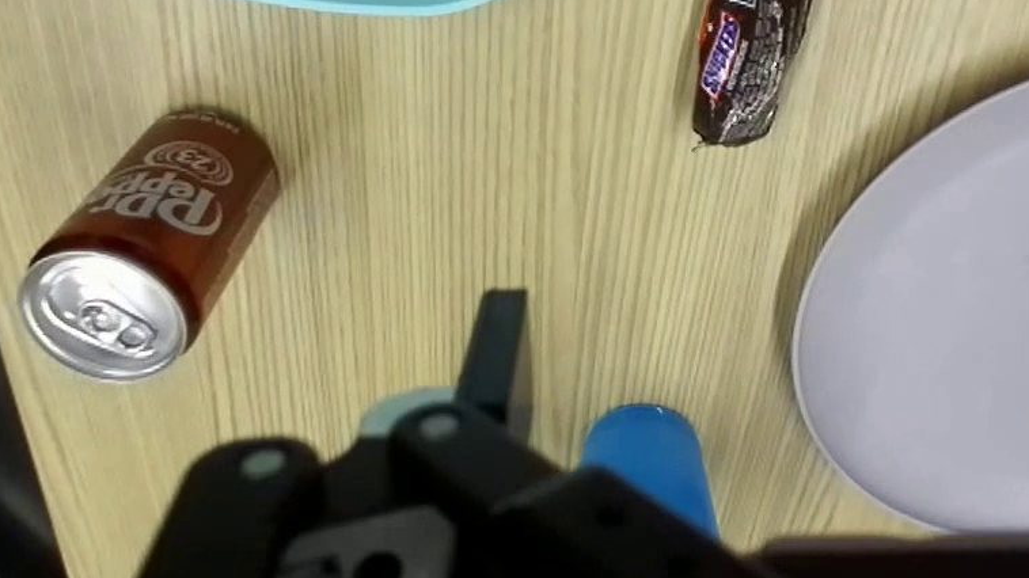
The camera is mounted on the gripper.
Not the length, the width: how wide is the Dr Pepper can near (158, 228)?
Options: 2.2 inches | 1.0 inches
2.2 inches

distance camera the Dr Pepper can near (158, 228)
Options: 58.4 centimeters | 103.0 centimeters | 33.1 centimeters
33.1 centimeters

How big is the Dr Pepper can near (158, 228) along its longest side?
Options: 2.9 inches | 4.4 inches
4.4 inches

